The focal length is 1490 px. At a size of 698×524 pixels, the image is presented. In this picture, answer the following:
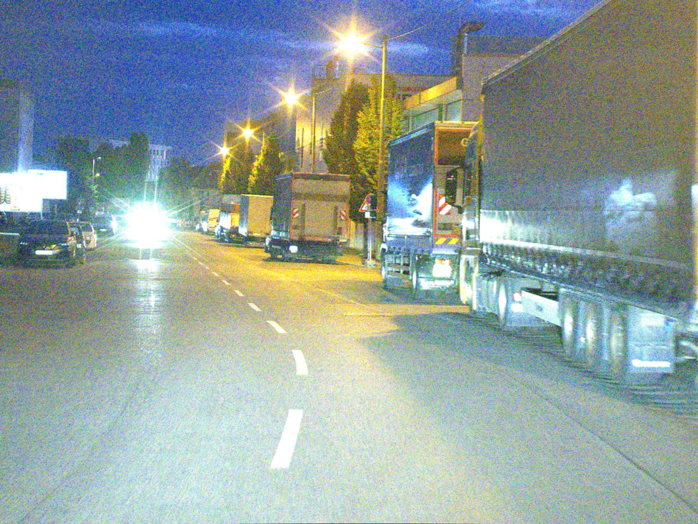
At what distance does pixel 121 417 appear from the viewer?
39.9ft

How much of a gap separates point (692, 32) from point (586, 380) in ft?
13.8

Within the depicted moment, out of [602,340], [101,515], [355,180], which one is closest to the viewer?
[101,515]

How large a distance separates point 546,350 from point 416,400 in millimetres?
5906

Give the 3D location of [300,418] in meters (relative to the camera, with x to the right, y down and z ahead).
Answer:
(-0.40, 1.26, 12.19)

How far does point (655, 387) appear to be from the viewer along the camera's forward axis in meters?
14.9

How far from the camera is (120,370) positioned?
1564cm

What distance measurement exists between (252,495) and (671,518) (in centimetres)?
237

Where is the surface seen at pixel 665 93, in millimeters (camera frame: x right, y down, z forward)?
(2855, -1508, 13494)

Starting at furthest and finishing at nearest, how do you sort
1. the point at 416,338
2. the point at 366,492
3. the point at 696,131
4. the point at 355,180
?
the point at 355,180
the point at 416,338
the point at 696,131
the point at 366,492

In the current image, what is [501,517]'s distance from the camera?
8.03m

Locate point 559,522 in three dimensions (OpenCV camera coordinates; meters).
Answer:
(1.12, 1.38, 7.94)

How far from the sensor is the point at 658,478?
30.7ft

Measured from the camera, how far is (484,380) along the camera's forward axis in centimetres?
1522

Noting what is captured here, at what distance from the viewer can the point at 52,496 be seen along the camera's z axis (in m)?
8.56

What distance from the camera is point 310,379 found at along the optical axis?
1498 centimetres

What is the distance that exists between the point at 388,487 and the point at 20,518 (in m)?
2.20

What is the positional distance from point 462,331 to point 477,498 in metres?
13.7

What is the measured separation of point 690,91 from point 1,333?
11.5 metres

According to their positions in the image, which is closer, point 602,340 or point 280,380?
point 280,380

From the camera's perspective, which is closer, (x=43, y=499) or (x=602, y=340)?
(x=43, y=499)

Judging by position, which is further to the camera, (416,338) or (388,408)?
(416,338)

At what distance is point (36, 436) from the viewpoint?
11027 mm
